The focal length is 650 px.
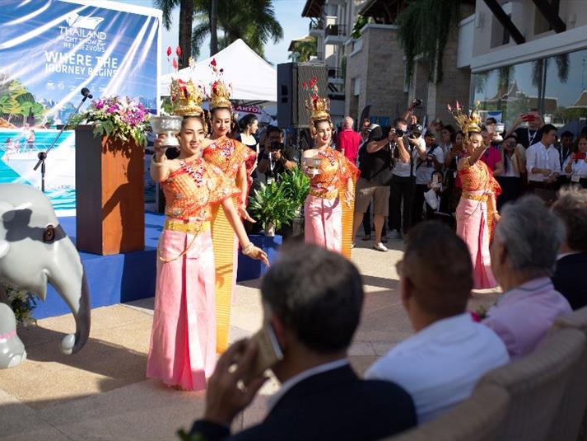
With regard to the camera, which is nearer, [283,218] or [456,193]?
[283,218]

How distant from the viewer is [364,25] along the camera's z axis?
2308 cm

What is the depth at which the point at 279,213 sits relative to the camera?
668cm

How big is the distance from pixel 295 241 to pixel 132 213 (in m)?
4.31

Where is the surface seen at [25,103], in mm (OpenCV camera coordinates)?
(-3365, -1470, 8180)

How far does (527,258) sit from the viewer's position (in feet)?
7.41

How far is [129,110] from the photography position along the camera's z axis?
5.28 meters

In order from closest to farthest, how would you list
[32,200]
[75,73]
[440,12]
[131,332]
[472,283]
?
[472,283] < [32,200] < [131,332] < [75,73] < [440,12]

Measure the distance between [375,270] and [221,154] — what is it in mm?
2778

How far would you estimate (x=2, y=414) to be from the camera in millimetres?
3439

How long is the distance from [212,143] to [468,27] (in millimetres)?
13092

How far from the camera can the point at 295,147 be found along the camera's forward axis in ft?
30.7

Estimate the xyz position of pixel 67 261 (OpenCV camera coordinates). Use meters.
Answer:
(-1.35, 0.25, 3.88)

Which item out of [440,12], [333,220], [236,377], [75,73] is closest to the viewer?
[236,377]

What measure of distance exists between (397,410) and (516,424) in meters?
0.32

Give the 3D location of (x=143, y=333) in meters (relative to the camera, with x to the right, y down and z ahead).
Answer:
(-1.13, 0.85, 4.89)

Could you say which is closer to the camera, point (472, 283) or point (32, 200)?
point (472, 283)

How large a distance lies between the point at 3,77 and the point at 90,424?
5900 mm

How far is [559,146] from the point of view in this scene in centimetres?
904

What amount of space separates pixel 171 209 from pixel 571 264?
2227 millimetres

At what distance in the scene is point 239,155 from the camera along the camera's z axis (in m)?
5.52

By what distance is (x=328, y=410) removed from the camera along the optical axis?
1.36 metres

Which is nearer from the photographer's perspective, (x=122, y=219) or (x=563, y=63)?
(x=122, y=219)
